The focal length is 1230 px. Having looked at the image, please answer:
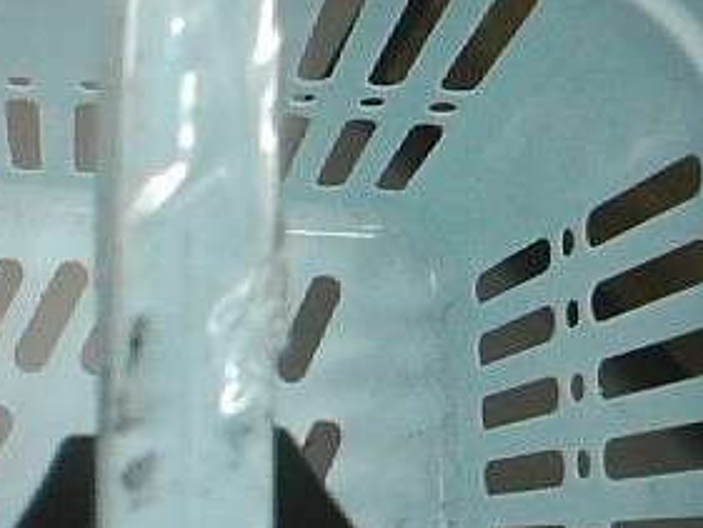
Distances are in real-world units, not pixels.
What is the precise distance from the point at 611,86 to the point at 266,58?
6.70 inches

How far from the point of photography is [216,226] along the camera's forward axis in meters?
0.095

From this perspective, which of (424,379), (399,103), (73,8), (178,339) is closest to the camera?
(178,339)

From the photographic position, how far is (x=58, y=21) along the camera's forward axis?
10.02 inches

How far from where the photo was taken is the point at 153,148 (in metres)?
0.094

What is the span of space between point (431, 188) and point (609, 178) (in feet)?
0.227

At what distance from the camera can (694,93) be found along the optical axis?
237 mm

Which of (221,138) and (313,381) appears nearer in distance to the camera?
(221,138)

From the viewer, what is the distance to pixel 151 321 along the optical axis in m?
0.092

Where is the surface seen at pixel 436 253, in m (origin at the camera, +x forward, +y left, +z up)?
(0.347, -0.023, 0.003)

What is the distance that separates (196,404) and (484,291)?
250mm

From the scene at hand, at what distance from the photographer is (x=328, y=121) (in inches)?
12.27

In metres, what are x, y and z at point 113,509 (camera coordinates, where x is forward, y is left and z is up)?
(0.088, 0.017, -0.018)

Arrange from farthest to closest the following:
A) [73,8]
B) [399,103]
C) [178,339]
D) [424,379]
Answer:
[424,379] → [399,103] → [73,8] → [178,339]

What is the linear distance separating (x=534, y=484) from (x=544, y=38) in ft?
0.359

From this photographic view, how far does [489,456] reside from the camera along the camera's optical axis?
0.317 meters

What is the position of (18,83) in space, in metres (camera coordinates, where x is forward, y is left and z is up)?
(0.288, 0.079, 0.043)

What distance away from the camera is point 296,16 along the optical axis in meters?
0.265

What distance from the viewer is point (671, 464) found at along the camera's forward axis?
10.25 inches

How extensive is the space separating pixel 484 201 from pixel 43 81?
0.373 ft

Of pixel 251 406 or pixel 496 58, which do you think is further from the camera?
pixel 496 58

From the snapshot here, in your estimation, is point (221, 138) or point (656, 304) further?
point (656, 304)
